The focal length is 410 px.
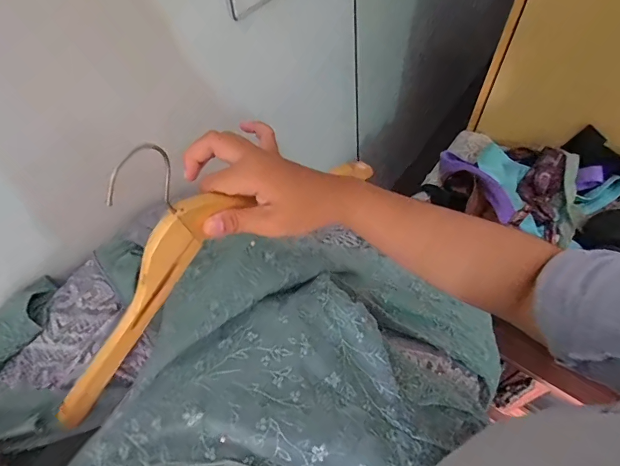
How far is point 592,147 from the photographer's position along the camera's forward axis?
0.837 m

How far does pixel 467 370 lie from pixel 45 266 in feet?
1.821

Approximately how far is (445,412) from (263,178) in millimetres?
344

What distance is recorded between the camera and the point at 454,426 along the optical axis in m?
0.456

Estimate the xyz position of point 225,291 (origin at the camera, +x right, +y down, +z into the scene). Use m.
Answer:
(-0.094, 0.065, 0.454)

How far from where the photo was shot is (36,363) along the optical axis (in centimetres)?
41.4

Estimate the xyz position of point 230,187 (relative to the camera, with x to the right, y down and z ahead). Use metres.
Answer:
(-0.059, -0.034, 0.304)

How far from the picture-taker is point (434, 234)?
34.3 cm

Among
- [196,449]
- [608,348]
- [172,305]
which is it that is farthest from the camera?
[172,305]

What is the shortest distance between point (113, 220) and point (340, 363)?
1.108 ft

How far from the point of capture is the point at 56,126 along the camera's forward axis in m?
0.491

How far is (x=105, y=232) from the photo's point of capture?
0.520 m

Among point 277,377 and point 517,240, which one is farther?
point 277,377

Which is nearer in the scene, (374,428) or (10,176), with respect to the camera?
(374,428)

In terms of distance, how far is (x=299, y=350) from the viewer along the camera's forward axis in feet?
1.458

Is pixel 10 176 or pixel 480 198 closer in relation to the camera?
pixel 10 176

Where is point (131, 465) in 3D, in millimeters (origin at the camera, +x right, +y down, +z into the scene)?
(-162, 211, 370)

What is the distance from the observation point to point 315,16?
75.7 cm

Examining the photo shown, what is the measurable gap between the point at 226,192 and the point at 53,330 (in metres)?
0.265

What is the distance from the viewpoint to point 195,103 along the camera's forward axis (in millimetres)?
513

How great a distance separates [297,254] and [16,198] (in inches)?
13.26

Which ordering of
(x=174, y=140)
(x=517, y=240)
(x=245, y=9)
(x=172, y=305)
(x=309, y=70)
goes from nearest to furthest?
(x=517, y=240) < (x=172, y=305) < (x=174, y=140) < (x=245, y=9) < (x=309, y=70)

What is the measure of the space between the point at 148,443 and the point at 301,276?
23.0 cm
